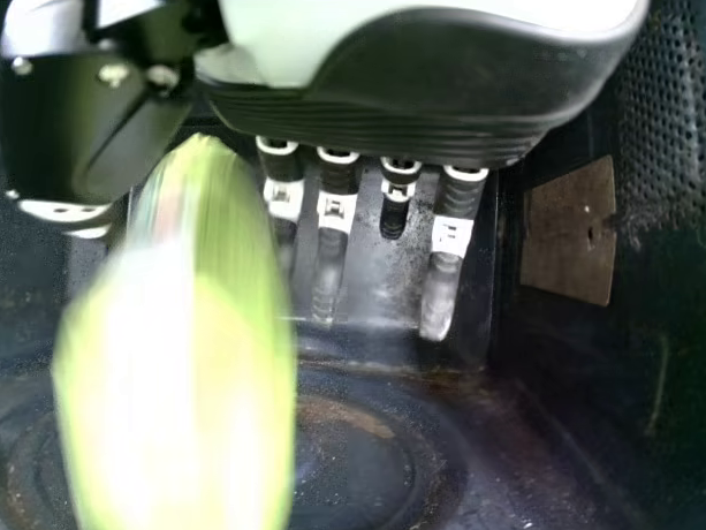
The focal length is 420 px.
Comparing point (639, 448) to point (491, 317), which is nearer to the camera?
point (639, 448)

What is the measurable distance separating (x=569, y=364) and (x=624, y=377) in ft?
0.15

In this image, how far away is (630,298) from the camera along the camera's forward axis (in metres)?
0.12

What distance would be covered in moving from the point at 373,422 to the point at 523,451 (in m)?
0.08

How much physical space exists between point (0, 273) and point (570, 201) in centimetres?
31.0

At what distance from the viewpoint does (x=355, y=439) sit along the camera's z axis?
7.80 inches

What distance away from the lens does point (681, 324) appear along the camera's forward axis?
8.8cm

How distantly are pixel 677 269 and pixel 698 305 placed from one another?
0.045 ft

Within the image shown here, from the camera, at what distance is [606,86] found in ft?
0.43

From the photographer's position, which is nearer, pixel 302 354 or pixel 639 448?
pixel 639 448

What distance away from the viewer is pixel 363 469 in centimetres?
16.7

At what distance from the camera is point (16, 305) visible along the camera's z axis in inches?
8.29

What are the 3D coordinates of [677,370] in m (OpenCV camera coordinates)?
(0.084, 0.029, 0.087)

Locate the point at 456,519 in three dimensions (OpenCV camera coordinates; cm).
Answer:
(3.4, 8.5, 12.4)

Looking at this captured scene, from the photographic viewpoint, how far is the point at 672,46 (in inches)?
3.35

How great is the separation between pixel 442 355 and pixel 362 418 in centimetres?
10.4

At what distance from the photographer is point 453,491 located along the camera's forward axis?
5.64 inches

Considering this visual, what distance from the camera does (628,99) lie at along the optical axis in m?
0.11

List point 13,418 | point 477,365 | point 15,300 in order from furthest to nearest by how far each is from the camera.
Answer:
point 477,365, point 15,300, point 13,418

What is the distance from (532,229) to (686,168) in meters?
0.14

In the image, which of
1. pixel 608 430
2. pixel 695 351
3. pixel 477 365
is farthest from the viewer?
pixel 477 365

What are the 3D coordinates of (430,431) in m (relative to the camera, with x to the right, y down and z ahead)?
(0.039, 0.085, 0.204)

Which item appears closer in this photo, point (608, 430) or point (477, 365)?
point (608, 430)
